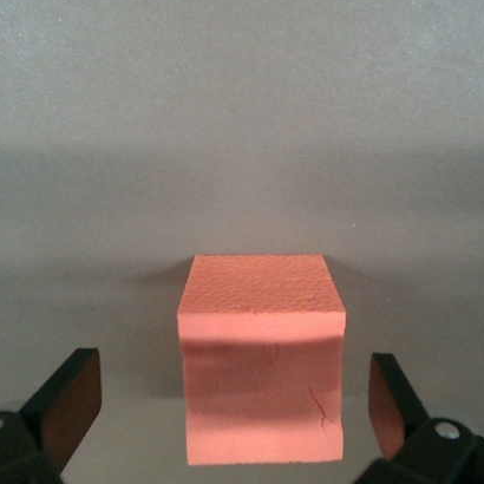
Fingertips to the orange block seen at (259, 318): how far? Measured at the fingertips, my distance to the orange block seen at (259, 318) is 31 millimetres.
